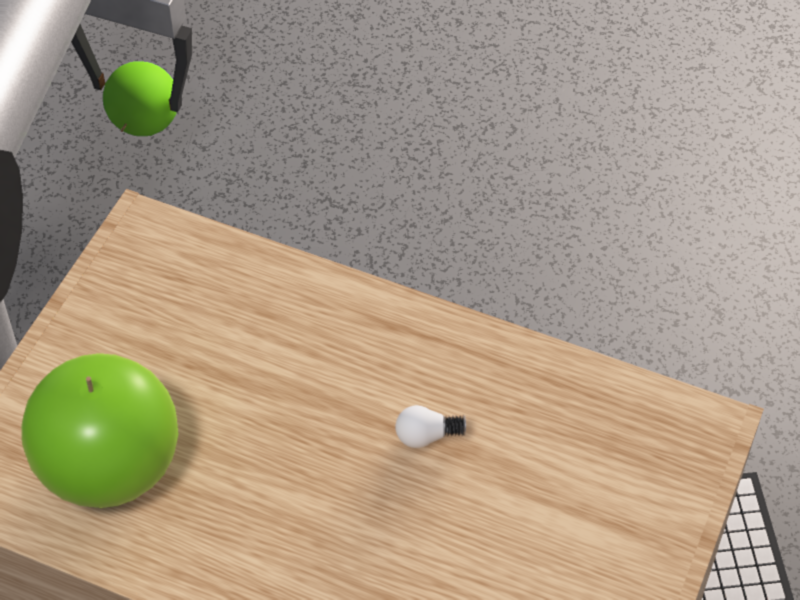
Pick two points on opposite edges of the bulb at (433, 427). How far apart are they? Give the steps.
Physical size ~ 3.7 cm
Edge pixels: (396, 427), (465, 427)
Size in the image = 465 - 396 = 69 px
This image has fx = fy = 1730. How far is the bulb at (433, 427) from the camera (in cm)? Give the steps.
Distance from the camera = focal length * physical size / size in the image = 1730 * 3.7 / 69 = 92.8 cm
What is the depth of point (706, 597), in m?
1.600
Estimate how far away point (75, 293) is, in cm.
98.0
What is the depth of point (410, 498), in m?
0.902
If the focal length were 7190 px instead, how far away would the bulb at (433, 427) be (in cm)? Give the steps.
Distance from the camera = focal length * physical size / size in the image = 7190 * 3.7 / 69 = 385.6 cm
